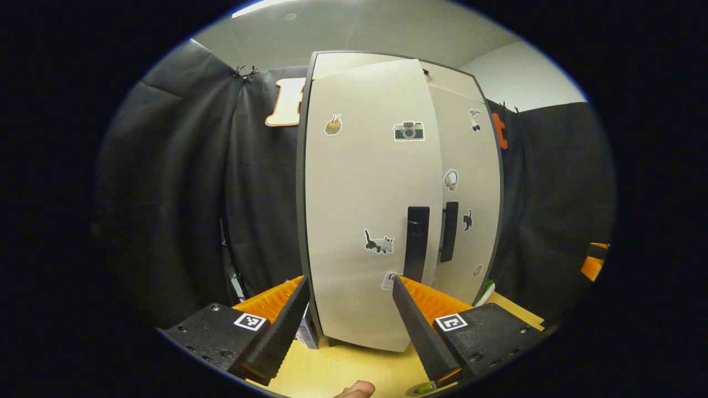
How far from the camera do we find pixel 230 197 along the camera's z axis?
2.026 ft

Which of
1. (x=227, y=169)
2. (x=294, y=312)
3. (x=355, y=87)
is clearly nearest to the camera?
(x=294, y=312)

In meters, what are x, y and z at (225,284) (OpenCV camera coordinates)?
(-0.543, 0.404, 0.525)

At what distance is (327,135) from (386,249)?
0.929 feet

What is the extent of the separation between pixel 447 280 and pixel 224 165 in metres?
0.900

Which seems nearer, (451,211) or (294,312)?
(294,312)

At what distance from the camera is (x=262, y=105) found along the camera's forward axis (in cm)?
63.1

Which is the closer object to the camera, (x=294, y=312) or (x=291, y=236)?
(x=294, y=312)

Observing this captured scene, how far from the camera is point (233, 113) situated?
580 millimetres

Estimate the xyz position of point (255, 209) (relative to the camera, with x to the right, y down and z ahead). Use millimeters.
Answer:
(-424, 41, 685)

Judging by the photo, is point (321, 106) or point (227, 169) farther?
point (227, 169)

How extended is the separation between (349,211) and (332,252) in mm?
105

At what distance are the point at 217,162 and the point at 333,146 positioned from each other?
0.540 m

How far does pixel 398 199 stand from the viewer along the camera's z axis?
326 mm

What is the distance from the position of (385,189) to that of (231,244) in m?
0.698

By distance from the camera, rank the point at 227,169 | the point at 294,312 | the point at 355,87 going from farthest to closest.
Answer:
the point at 227,169
the point at 355,87
the point at 294,312

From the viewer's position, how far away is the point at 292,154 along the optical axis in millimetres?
685

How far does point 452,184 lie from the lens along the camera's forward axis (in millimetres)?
340

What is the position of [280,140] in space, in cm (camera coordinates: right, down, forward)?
(-30.7, -29.3, 66.8)

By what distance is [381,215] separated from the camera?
33.2 cm

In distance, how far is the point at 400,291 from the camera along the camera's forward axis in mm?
126

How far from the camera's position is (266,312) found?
0.080 m

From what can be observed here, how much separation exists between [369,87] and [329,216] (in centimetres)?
33.1
